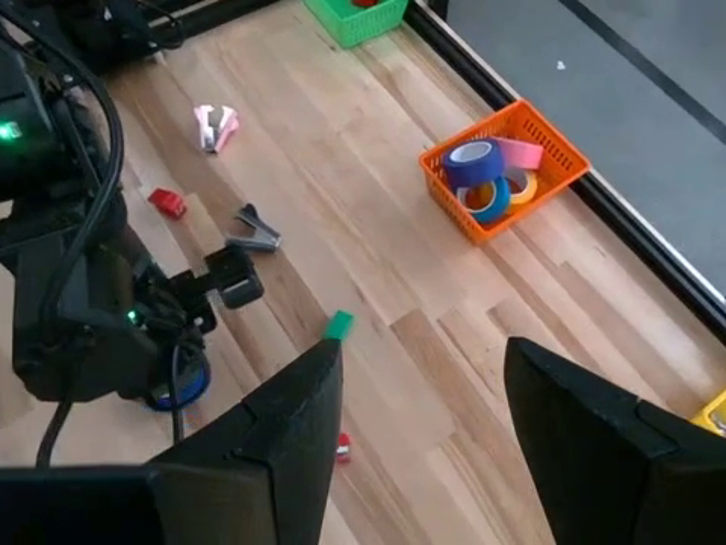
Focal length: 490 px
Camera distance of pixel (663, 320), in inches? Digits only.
19.6
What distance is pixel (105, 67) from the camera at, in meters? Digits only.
0.616
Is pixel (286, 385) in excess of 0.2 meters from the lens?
no
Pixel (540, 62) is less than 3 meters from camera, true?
yes
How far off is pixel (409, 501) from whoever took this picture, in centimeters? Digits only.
42.7
